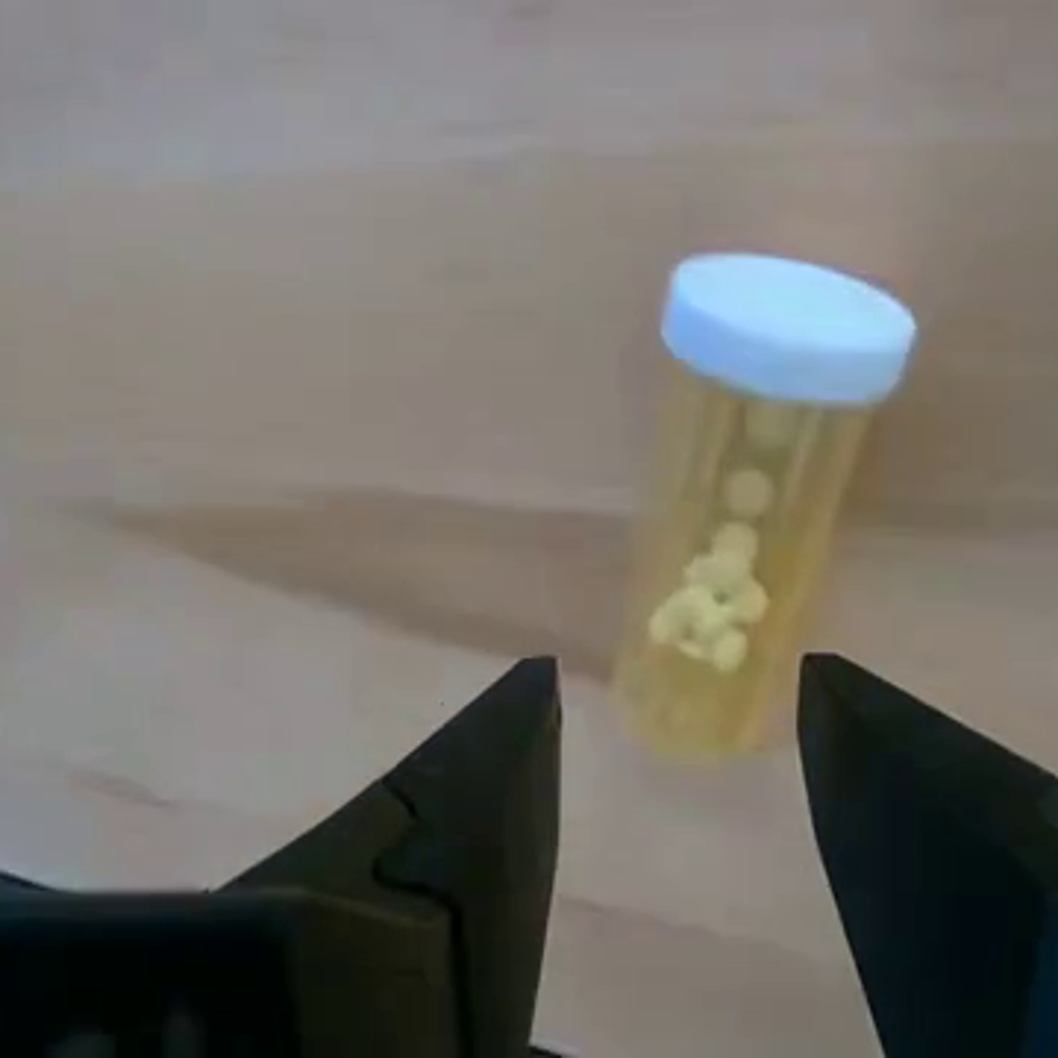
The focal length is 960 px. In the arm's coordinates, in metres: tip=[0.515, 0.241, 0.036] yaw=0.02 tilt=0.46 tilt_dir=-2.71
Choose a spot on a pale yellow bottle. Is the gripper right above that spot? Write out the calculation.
Pale yellow bottle: pixel (739, 506)
Where the gripper would land: (751, 594)
Gap right in the picture: about -0.003 m
Gap up in the picture: about 0.013 m
Picture right, in the arm's axes = (cos(yaw), sin(yaw)) = (cos(0.02), sin(0.02)) = (1.000, 0.020)
Picture up, in the arm's axes = (-sin(yaw), cos(yaw)) = (-0.020, 1.000)
Move = gap right * picture right + gap up * picture up = -0.003 * (1.000, 0.020) + 0.013 * (-0.020, 1.000) = (-0.003, 0.013) m
New position = tip + move = (0.515, 0.241) + (-0.003, 0.013) = (0.512, 0.254) m
Distance to move = sqrt((-0.003)^2 + 0.013^2) = 0.013 m
Lined up (within 0.02 m)? 0.013 < 0.02, so yes
